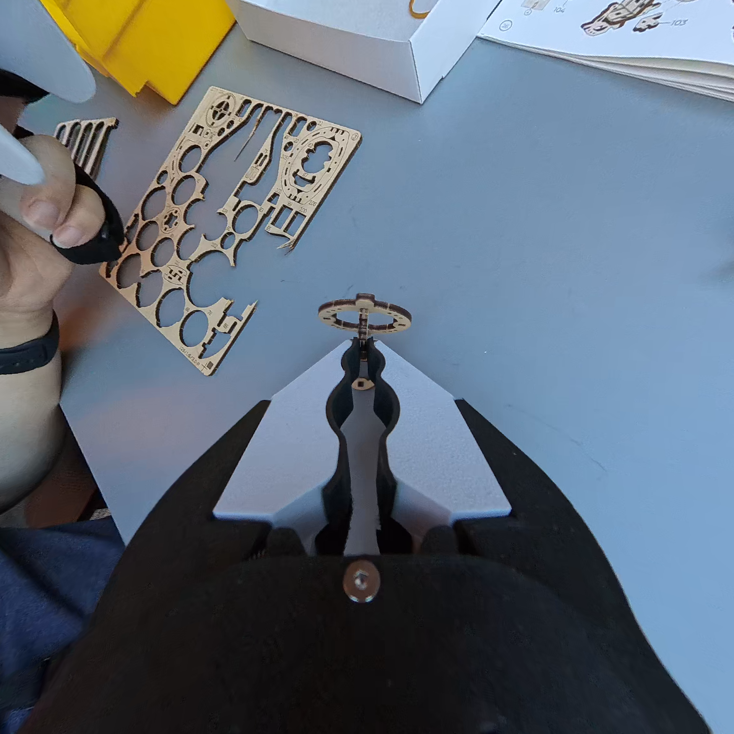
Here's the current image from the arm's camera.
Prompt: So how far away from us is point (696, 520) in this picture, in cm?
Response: That's 11 centimetres.

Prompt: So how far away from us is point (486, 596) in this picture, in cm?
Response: That's 5 centimetres.

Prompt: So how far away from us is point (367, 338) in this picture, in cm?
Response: That's 13 centimetres.

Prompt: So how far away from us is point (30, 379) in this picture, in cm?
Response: That's 23 centimetres.

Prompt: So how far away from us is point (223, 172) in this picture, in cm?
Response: That's 23 centimetres.

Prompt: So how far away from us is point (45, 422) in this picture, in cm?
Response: That's 25 centimetres.

